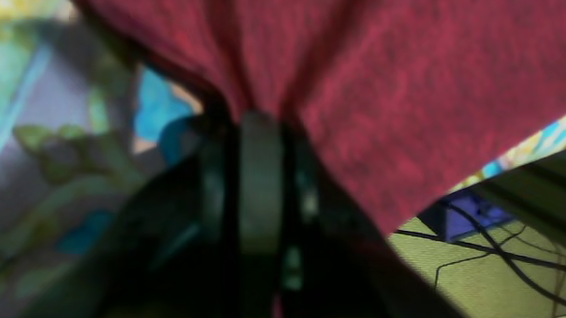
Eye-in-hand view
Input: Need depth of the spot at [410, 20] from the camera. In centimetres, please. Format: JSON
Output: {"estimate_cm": 11.8}
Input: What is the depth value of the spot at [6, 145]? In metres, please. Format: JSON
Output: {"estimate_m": 0.096}
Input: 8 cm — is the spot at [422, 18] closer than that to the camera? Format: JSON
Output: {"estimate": false}
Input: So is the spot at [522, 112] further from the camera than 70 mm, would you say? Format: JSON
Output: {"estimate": true}
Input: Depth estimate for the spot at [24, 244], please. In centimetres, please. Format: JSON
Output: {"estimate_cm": 10.3}
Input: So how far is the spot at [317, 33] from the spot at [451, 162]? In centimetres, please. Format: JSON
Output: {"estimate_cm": 5.1}
